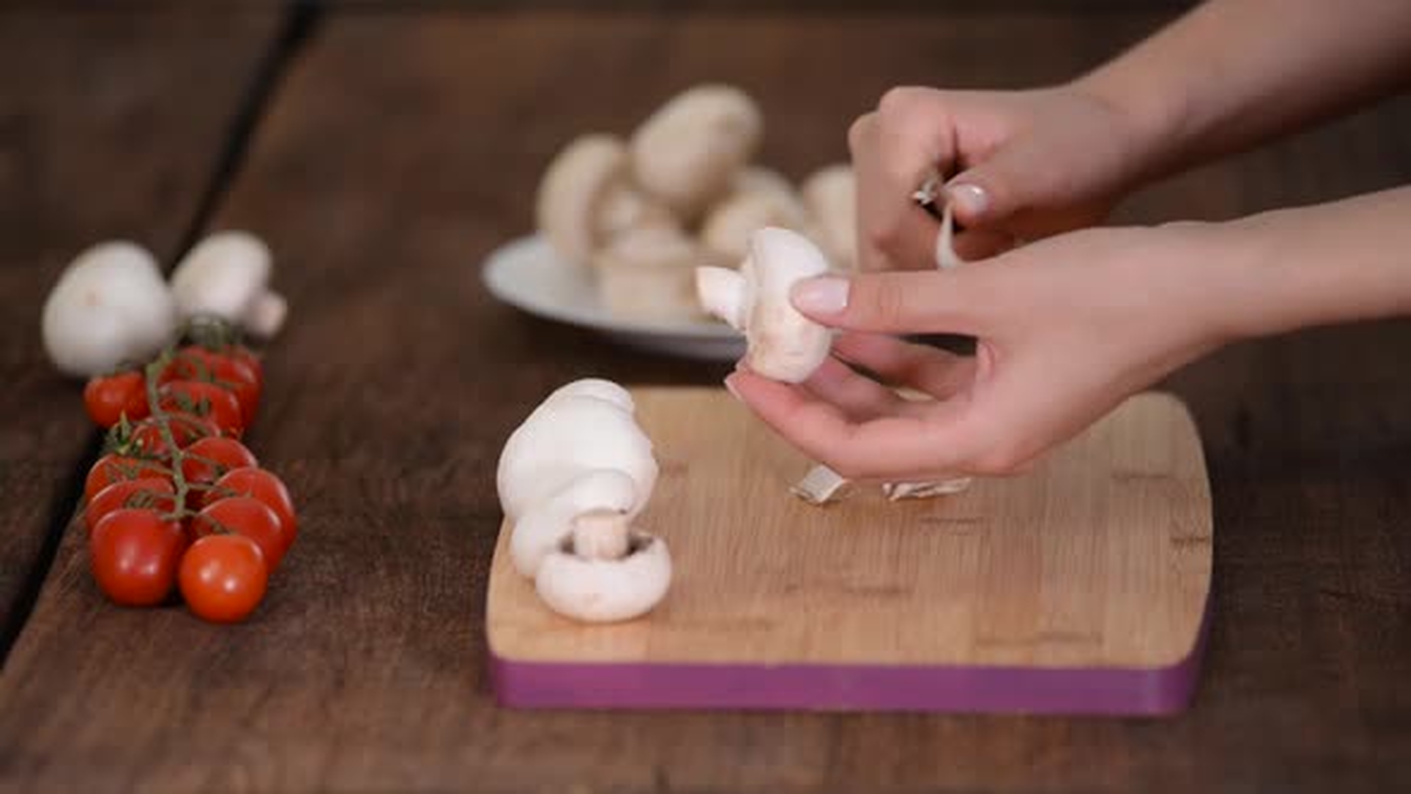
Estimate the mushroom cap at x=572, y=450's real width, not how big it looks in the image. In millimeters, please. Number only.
49
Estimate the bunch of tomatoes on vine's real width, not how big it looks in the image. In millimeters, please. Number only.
66
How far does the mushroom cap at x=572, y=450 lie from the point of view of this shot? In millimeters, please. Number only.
1127
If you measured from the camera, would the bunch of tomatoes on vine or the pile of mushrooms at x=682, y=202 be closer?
bunch of tomatoes on vine
